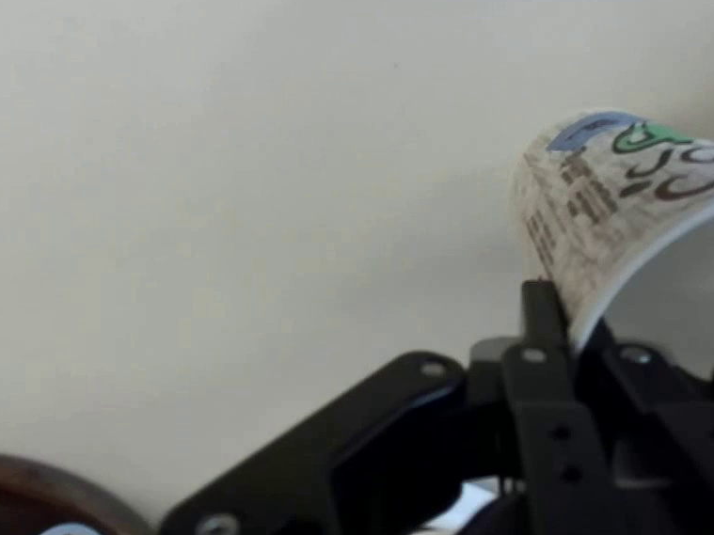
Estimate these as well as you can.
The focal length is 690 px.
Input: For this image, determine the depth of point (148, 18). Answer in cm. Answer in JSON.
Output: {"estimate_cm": 26.7}
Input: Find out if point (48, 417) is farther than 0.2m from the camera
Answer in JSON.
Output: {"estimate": true}
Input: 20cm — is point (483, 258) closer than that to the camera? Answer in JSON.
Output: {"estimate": false}
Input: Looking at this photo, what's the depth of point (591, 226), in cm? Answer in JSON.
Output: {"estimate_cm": 15.6}
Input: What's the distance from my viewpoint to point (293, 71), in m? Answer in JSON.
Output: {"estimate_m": 0.271}
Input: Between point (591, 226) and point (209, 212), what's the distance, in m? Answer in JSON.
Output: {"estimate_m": 0.194}
